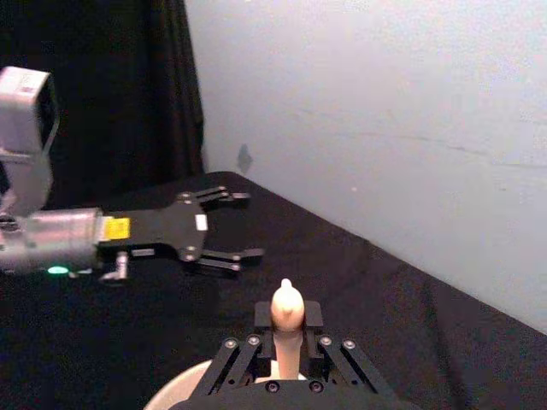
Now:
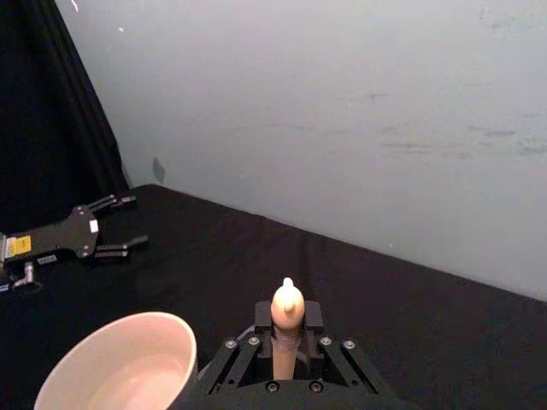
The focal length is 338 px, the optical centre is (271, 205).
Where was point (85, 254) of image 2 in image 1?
[189, 257]
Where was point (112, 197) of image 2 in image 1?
[222, 189]
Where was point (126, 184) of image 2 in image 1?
[202, 165]
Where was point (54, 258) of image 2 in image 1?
[150, 252]
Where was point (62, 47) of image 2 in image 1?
[172, 13]
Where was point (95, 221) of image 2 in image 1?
[203, 216]
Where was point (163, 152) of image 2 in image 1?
[256, 142]
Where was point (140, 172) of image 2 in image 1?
[222, 157]
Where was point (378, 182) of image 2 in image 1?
out of view
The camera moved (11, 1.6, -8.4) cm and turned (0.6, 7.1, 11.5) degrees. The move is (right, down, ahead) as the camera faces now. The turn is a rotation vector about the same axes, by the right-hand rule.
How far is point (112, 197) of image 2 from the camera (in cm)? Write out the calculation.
Same point in image 1: (222, 189)
Lens distortion: small
Corrected for the turn = (222, 189) rotated by (-0.6, -7.1, -11.5) degrees = (177, 207)
Shift in x = 177 - 112 = 65 px
Pixels from centre = 177 - 271 = -94 px
Depth = (focal length · move right - pixels from centre · move ahead) / shift = (338 · 11 - (-94) · (-8.4)) / 65 = (3718 - 789.6) / 65 = 2928.4 / 65 = 45.1 cm
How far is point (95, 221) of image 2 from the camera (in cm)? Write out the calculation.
Same point in image 1: (203, 216)
Lens distortion: small
Corrected for the turn = (203, 216) rotated by (-0.6, -7.1, -11.5) degrees = (162, 238)
Shift in x = 162 - 95 = 67 px
Pixels from centre = 162 - 271 = -109 px
Depth = (focal length · move right - pixels from centre · move ahead) / shift = (338 · 11 - (-109) · (-8.4)) / 67 = (3718 - 915.6) / 67 = 2802.4 / 67 = 41.8 cm
